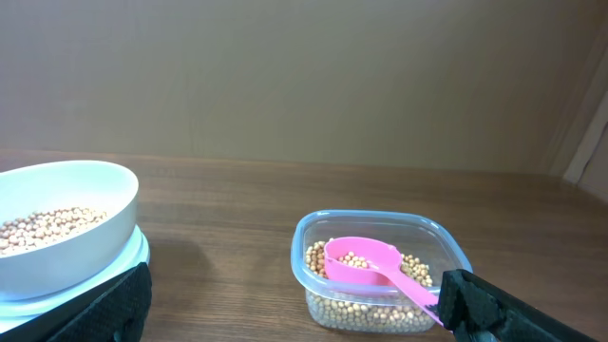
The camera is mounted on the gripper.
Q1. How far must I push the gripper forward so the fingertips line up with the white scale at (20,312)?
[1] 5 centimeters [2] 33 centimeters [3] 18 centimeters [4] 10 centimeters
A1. [4] 10 centimeters

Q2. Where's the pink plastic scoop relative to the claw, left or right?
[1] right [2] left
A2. [1] right

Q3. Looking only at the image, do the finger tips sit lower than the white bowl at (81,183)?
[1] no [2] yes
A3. [2] yes

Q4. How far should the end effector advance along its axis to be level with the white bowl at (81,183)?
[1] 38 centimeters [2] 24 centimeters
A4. [2] 24 centimeters

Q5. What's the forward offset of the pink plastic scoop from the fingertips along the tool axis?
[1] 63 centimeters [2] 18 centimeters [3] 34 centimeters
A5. [2] 18 centimeters

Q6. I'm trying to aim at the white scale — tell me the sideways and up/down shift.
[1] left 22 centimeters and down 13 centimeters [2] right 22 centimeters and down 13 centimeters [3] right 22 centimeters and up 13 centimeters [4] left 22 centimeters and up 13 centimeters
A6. [1] left 22 centimeters and down 13 centimeters

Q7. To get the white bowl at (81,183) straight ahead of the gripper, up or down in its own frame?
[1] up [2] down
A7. [2] down

